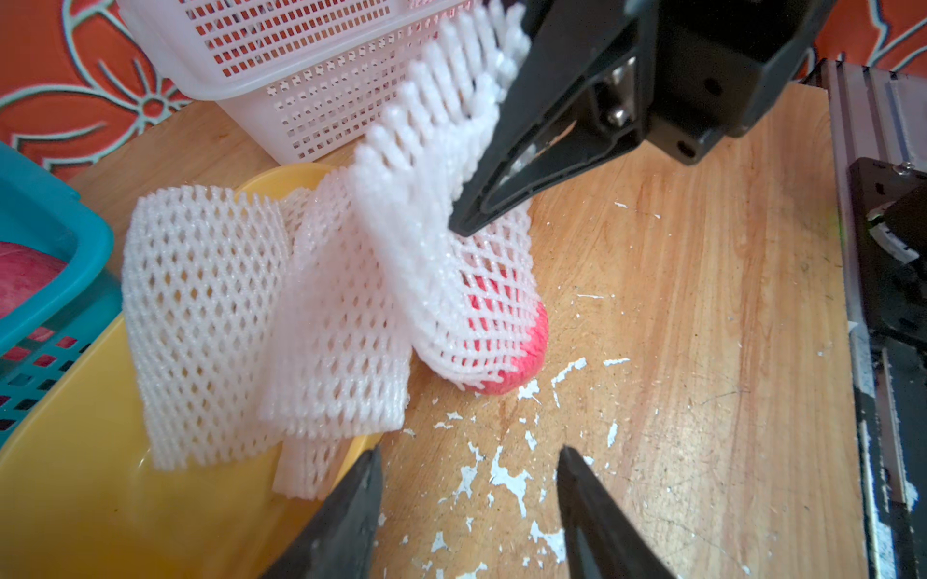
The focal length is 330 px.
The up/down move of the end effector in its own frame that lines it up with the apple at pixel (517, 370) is 3.2 cm down.
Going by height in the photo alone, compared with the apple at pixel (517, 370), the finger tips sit lower.
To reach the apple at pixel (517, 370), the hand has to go right.
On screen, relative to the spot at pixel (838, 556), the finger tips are higher.
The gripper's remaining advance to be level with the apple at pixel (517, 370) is 7.3 cm.
